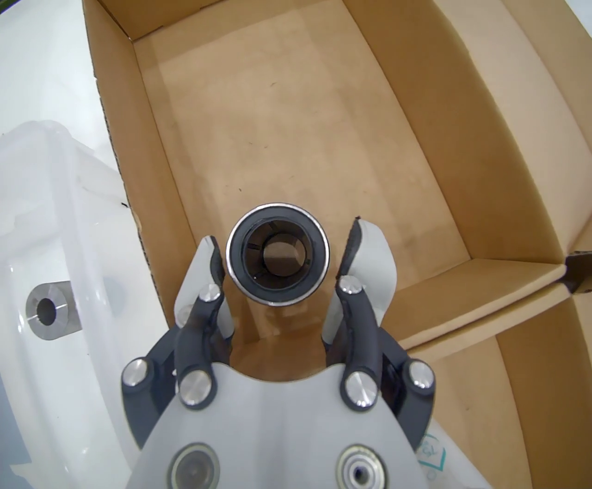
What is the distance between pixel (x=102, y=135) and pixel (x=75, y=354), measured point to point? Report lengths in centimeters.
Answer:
approximately 20.0 cm
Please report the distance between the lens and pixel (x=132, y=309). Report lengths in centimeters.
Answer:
approximately 18.3 cm
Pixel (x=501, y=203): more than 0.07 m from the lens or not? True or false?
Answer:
true
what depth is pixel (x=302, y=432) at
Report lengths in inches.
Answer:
approximately 1.9 in
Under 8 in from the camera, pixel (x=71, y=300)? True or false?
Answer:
true
